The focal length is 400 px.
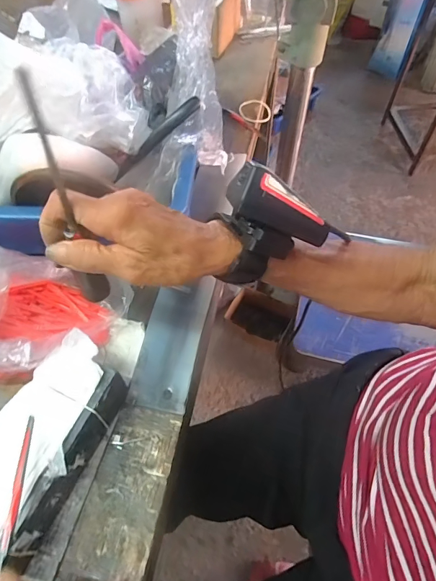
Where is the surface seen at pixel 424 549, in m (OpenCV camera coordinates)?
(0.134, 0.170, 0.266)

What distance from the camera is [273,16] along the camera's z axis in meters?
0.72

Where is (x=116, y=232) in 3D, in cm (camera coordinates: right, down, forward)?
(-6.4, -3.6, 24.5)

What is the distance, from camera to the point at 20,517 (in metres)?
0.24

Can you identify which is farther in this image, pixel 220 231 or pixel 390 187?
pixel 390 187

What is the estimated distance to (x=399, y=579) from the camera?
0.904 ft

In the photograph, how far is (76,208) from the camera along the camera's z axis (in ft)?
0.81

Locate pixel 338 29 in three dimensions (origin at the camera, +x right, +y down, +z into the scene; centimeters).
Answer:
(53.2, -117.0, 189.6)

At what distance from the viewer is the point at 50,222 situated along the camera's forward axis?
0.26 meters

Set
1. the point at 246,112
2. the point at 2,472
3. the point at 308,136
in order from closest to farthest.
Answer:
the point at 2,472
the point at 246,112
the point at 308,136

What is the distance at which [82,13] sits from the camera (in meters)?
0.58

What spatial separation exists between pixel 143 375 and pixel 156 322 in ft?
0.16

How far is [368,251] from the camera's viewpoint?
1.052ft

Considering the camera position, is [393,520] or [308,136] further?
[308,136]

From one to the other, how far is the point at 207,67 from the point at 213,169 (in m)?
0.10

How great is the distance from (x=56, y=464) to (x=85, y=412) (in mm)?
40

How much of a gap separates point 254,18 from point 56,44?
455mm

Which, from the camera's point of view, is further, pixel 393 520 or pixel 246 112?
pixel 246 112

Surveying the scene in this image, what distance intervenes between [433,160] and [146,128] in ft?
4.09

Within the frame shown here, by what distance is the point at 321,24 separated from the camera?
55.8 cm

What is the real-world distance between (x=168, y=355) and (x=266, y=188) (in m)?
0.17

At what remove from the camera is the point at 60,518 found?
283 mm

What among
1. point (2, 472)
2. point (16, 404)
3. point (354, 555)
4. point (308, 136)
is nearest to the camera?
point (2, 472)
